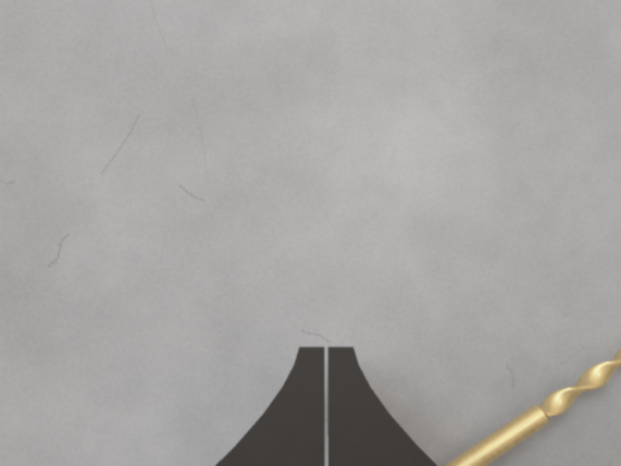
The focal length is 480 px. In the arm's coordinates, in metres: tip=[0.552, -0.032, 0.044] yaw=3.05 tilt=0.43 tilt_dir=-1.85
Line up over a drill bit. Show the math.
Drill bit: at (551, 405)
Where the gripper would land: (321, 352)
Error right in the picture ≈ 0.061 m
Error up in the picture ≈ -0.013 m
Picture right, in the arm's axes = (cos(yaw), sin(yaw)) = (cos(3.05), sin(3.05)) = (-0.996, 0.091)
Picture up, in the arm's axes = (-sin(yaw), cos(yaw)) = (-0.091, -0.996)
Move = error right · picture right + error up · picture up = 0.061 · (-0.996, 0.091) + (-0.013) · (-0.091, -0.996) = (-0.060, 0.018) m
Target = tip + move = (0.552, -0.032) + (-0.060, 0.018) = (0.492, -0.014) m
Length of the move = √((-0.060)² + 0.018²) = 0.063 m
Lined up before moving (within 0.02 m)? 0.063 ≥ 0.02, so no
